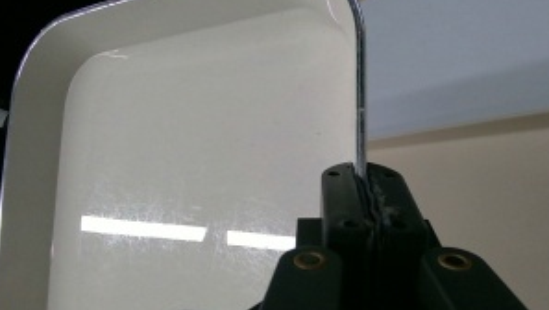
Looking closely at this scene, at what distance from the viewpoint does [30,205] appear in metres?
0.236

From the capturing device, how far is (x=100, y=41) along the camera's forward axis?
0.791ft

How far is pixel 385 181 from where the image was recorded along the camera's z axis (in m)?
0.099

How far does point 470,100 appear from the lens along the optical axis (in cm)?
29.4

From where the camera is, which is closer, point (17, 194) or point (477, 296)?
point (477, 296)

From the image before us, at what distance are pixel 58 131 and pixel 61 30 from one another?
58mm

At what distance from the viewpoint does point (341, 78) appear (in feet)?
0.552

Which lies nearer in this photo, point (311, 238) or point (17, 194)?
point (311, 238)

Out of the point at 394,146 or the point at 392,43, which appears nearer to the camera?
the point at 394,146

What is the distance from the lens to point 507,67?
0.275 meters

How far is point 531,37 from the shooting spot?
0.870 ft

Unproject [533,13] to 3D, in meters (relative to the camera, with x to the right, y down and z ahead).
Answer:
(0.187, -0.102, 0.273)

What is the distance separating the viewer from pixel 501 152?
24.7 cm

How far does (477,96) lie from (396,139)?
7.5cm

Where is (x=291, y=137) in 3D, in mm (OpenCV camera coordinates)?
(8, -8, 176)

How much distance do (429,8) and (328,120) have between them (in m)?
0.294

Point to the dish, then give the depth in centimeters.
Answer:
(167, 187), 20.7 centimeters
